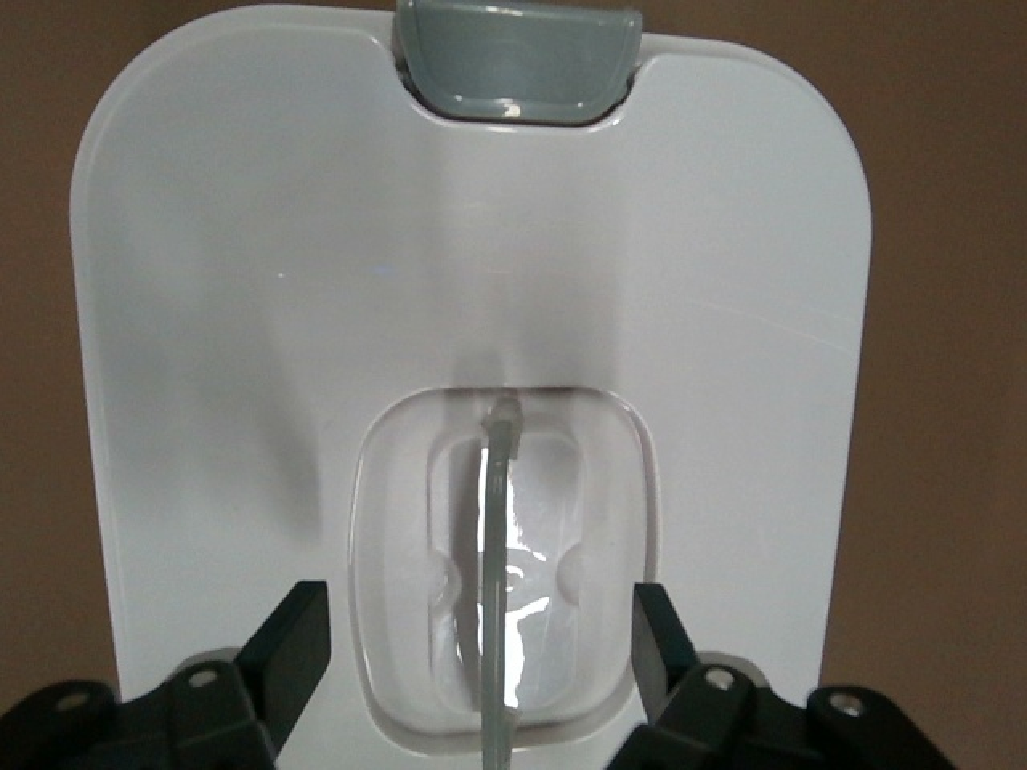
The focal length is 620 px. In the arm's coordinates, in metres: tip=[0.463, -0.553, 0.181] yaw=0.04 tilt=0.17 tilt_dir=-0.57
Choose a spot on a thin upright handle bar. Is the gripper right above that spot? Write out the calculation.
Thin upright handle bar: pixel (498, 576)
Going straight down, the gripper lands at: (471, 567)
Error right in the picture ~ 0.009 m
Error up in the picture ~ -0.004 m
Picture right, in the arm's axes = (cos(yaw), sin(yaw)) = (cos(0.04), sin(0.04)) = (0.999, 0.040)
Picture up, in the arm's axes = (-sin(yaw), cos(yaw)) = (-0.040, 0.999)
Move = error right * picture right + error up * picture up = 0.009 * (0.999, 0.040) + (-0.004) * (-0.040, 0.999) = (0.009, -0.004) m
New position = tip + move = (0.463, -0.553) + (0.009, -0.004) = (0.472, -0.557) m
Length of the move = sqrt(0.009**2 + (-0.004)**2) = 0.010 m
Lined up (within 0.02 m)? 0.010 < 0.02, so yes
